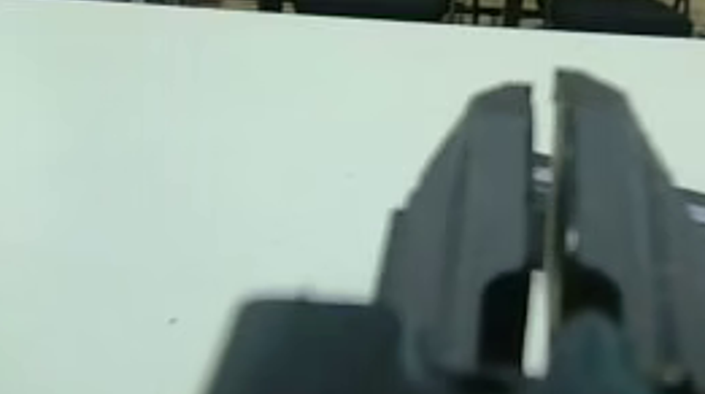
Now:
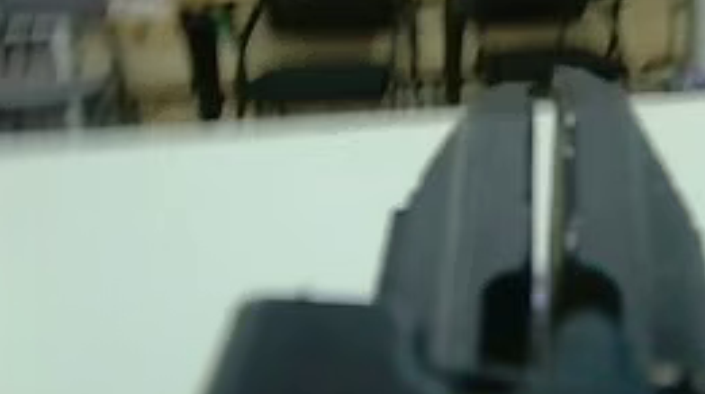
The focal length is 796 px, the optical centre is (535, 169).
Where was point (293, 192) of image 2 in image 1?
[347, 73]
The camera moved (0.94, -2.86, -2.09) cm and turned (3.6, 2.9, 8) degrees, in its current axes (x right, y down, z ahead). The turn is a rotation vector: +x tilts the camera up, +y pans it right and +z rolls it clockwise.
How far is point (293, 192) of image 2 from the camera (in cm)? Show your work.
In image 1: (347, 73)
Lens distortion: small
With the camera's turn undone = (347, 73) rotated by (-3.6, -2.9, -8) degrees = (297, 152)
Shift in y = 152 - 192 = -40 px
Pixels from centre = 152 - 169 = -17 px
Depth = (focal length * move down - pixels from centre * move ahead) / shift = (796 * (-2.86) - (-17) * (-2.09)) / (-40) = (-2276.56 - 35.53) / (-40) = -2312.09 / (-40) = 57.8 cm
